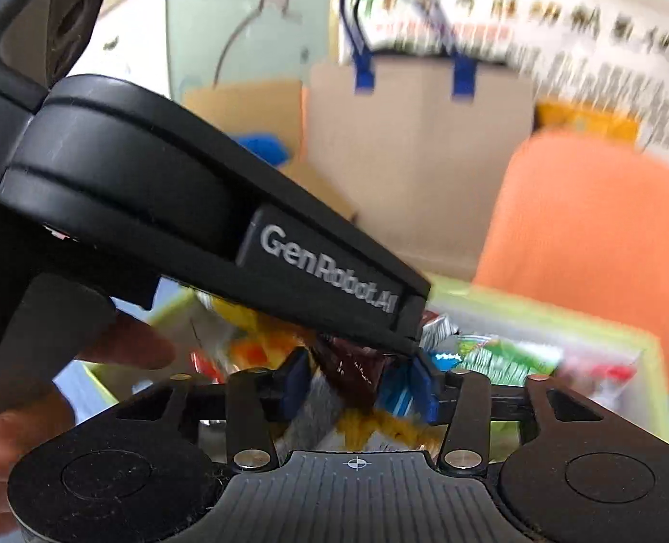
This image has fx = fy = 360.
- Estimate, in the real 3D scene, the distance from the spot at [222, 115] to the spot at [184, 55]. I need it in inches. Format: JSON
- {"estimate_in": 29.7}
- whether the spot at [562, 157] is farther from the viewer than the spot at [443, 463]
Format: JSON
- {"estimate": true}
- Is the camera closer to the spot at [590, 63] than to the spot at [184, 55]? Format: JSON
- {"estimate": true}
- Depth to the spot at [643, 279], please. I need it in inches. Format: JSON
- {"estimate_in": 14.1}
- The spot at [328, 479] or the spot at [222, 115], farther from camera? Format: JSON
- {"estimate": "spot at [222, 115]"}
